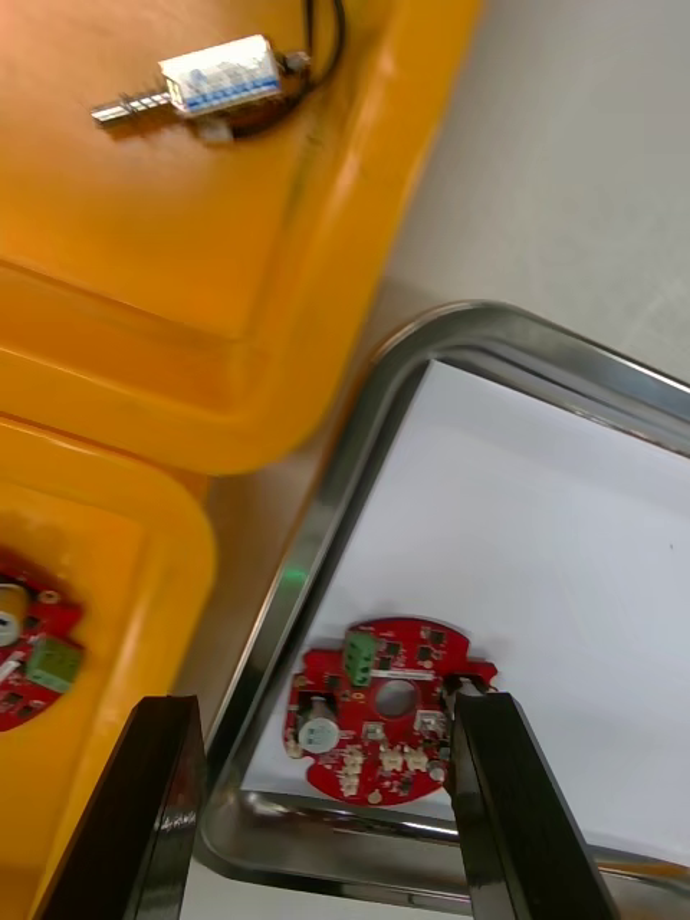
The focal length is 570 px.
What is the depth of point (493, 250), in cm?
19.0
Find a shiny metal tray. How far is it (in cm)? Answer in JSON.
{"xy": [288, 841], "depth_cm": 24.8}
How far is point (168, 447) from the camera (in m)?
0.131
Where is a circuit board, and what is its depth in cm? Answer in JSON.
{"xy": [374, 716], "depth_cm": 24.0}
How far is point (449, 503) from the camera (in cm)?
21.8
